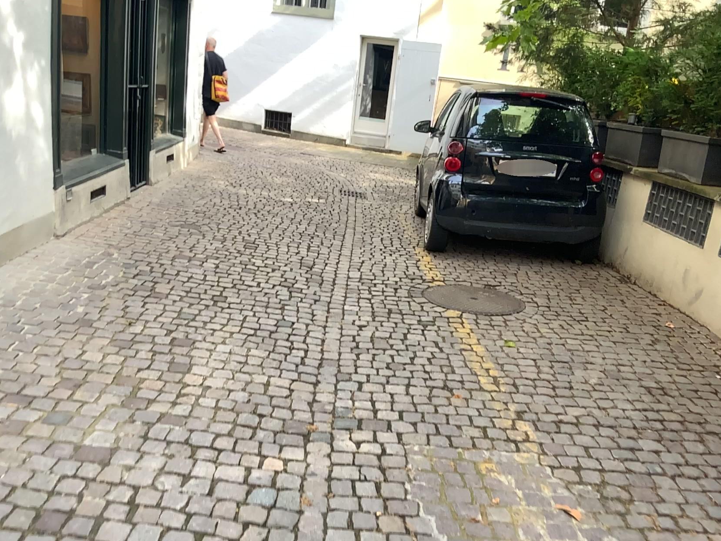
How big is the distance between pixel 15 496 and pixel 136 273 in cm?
259

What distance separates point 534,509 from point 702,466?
897mm

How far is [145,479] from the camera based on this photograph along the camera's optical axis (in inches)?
93.5

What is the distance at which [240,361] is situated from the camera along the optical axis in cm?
349

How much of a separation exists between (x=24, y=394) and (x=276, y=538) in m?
1.33

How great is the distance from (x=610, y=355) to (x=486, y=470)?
5.73 ft

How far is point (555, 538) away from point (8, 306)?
3000 mm

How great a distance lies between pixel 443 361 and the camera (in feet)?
12.5

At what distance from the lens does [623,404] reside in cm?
345

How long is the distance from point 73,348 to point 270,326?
1118 mm

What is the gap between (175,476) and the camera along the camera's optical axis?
2.42 meters

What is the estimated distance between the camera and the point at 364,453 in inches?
109

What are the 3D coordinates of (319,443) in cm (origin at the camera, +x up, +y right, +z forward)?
(-70, -17, 280)

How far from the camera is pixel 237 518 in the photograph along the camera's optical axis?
2249 mm

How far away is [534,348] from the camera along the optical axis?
4.14m

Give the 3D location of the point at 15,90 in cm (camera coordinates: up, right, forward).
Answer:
(112, -215, 431)

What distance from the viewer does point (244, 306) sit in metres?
4.32

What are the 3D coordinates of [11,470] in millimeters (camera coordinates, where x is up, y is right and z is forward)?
(-669, -1171, 2304)
